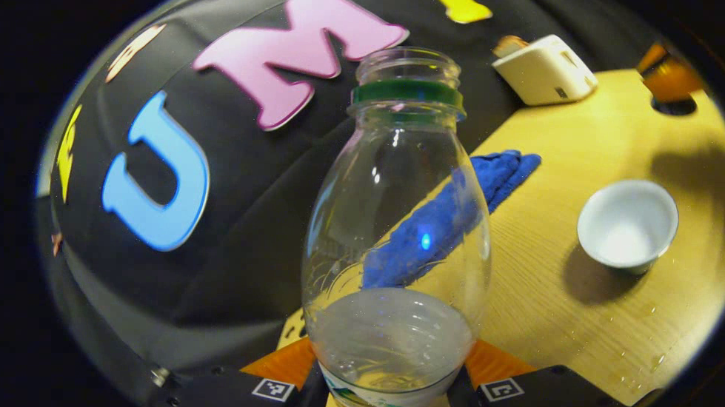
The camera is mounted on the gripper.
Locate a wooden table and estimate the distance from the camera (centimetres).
[560, 306], 12.2 centimeters
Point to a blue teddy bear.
not in view
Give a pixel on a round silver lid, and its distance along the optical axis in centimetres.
no round silver lid visible
